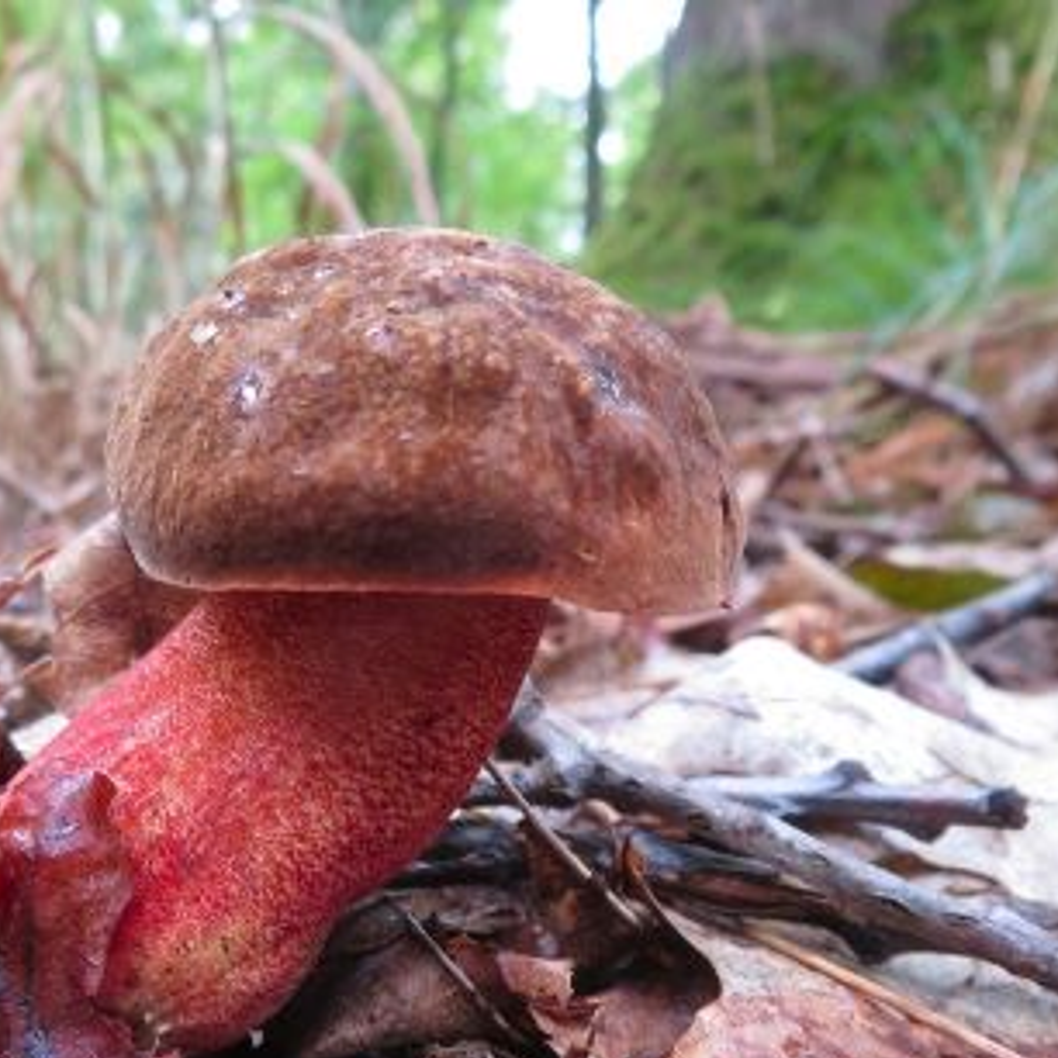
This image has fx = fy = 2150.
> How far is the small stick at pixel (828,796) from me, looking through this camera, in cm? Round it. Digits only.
27
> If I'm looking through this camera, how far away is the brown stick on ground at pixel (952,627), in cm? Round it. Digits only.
38
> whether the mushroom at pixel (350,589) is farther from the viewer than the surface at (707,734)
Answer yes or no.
no
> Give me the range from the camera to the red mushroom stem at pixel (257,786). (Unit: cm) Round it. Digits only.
22
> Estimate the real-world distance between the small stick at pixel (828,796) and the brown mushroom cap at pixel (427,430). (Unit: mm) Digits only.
93
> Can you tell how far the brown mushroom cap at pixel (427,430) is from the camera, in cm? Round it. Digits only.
20
